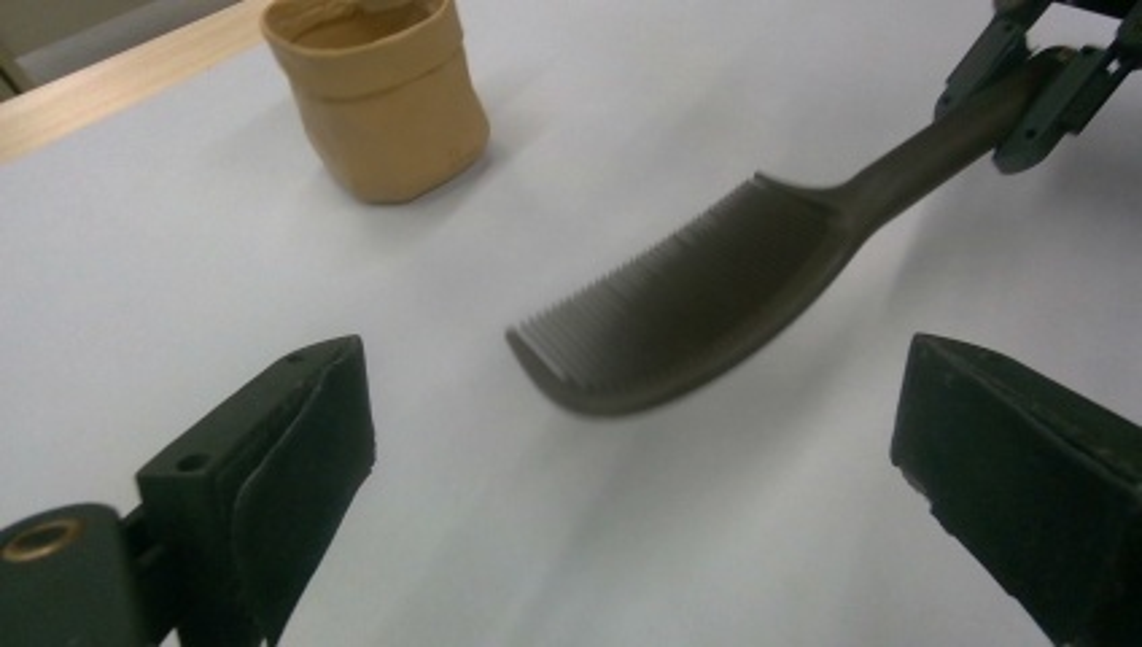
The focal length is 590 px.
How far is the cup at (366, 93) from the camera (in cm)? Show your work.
Actual size ≈ 7.2 cm
Endpoints: (301, 112), (467, 66)
Apparent size = √((467 - 301)² + (112 - 66)²) = 172 px
Depth = focal length × actual size / apparent size = 590 × 7.2 / 172 = 24.7 cm
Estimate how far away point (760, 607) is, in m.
0.176
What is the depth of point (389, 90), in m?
0.231
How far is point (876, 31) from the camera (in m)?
0.383
